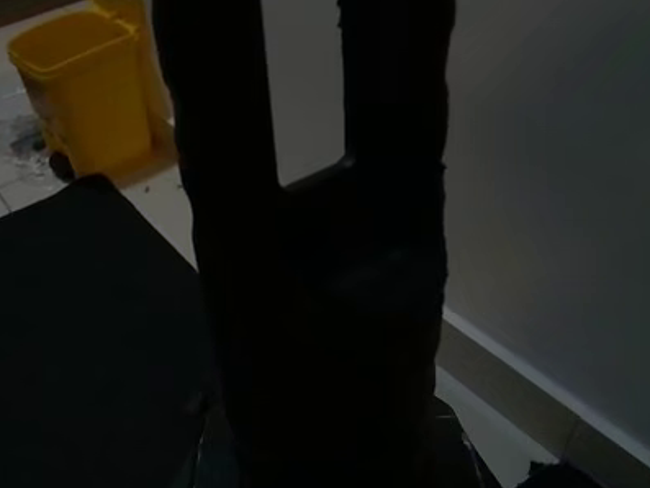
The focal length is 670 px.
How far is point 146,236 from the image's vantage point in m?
1.104

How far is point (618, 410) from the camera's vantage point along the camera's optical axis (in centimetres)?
69.8

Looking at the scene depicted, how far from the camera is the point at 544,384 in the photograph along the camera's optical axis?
0.758m

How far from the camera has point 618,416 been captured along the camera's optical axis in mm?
701

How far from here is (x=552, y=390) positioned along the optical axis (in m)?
0.753

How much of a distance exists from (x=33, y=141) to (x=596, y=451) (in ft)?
3.705

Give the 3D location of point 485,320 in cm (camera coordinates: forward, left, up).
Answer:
(80.3, -18.8, -9.1)

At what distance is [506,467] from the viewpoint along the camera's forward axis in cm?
78.8

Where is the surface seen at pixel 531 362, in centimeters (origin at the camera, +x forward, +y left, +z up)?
(76.9, -23.1, -13.6)

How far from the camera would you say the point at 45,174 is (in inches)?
49.54

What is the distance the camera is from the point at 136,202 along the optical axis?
118.4cm

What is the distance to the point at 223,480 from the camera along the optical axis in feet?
0.242

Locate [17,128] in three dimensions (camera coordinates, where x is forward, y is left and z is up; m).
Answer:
(1.308, 0.627, 0.236)

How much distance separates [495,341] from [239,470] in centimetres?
76.8
